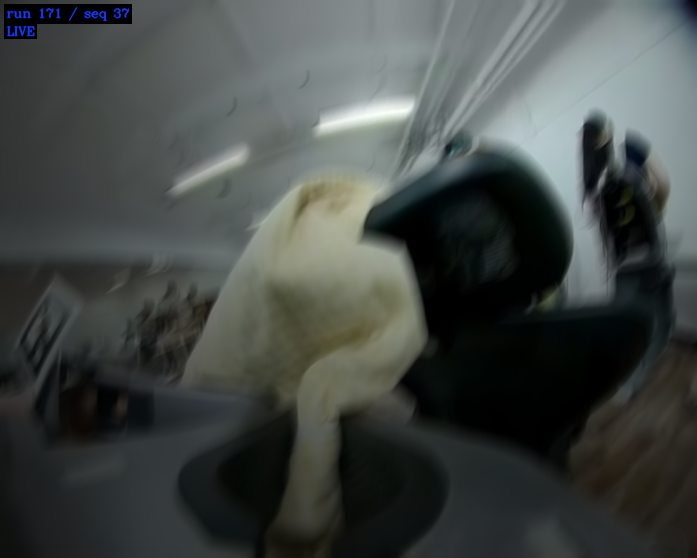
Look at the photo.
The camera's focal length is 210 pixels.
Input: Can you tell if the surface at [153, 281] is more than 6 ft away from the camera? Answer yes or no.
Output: Yes
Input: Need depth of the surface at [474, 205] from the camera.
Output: 0.4 ft
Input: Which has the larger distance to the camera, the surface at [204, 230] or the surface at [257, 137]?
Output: The surface at [204, 230]
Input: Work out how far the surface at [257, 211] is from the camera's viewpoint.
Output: 17.1 ft
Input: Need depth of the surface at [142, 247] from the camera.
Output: 8.3 ft
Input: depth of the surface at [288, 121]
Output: 9.3 ft
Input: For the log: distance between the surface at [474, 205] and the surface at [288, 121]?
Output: 12.4 ft
